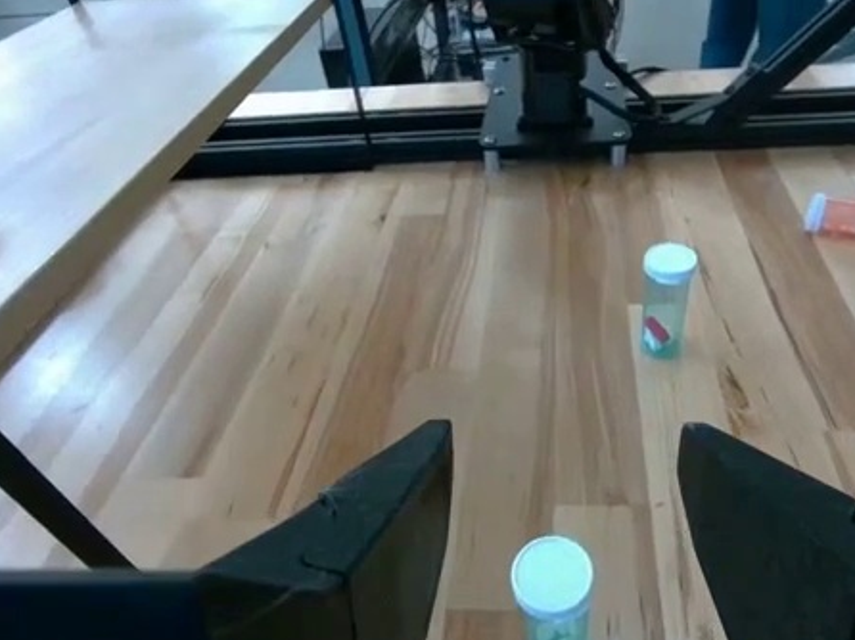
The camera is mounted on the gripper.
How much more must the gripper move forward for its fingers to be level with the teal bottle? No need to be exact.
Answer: About 6 centimeters
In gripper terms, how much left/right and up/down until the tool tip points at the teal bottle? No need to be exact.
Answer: 0 centimeters left; 8 centimeters down
